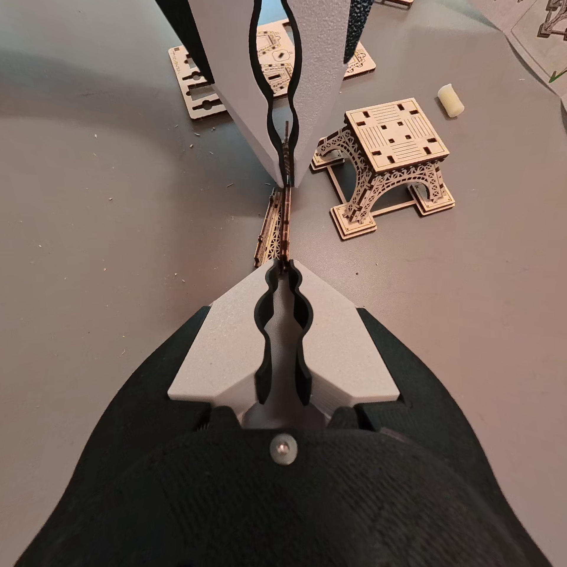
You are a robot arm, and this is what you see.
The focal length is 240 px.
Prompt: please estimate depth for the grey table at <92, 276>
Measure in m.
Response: 0.158

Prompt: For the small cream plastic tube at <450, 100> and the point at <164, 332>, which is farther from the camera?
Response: small cream plastic tube at <450, 100>

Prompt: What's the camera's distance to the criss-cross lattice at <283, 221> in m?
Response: 0.152

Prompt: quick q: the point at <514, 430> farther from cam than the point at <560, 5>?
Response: no

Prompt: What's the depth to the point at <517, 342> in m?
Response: 0.142

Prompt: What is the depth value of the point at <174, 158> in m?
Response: 0.185

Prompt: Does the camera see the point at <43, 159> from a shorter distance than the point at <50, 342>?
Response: no

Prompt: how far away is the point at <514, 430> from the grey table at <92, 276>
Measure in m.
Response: 0.268

